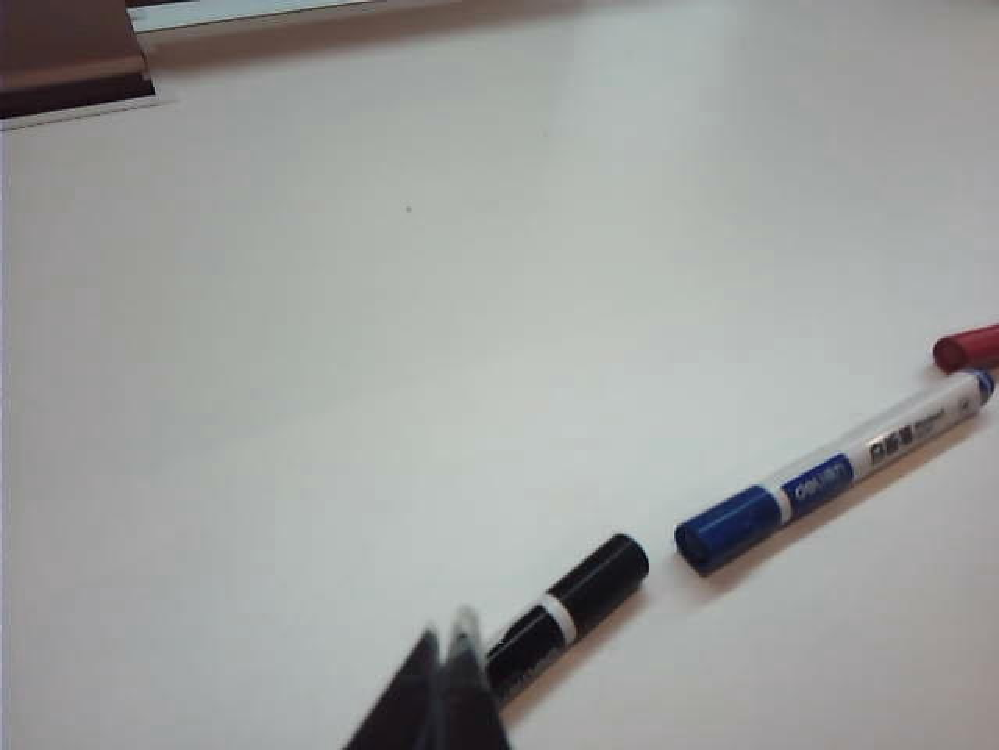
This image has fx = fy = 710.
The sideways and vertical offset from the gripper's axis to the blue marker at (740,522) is 7.8 centimeters to the right and 6.5 centimeters down.
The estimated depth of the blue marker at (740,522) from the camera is 21.7 centimeters.
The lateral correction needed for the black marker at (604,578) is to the right.
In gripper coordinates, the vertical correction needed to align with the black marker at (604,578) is 7.1 centimeters down.
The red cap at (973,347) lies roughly 26.7 centimeters from the fingertips.
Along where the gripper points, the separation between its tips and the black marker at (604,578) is 8.7 centimeters.
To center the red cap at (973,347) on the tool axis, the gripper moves 18.7 centimeters to the right and 4.5 centimeters down.
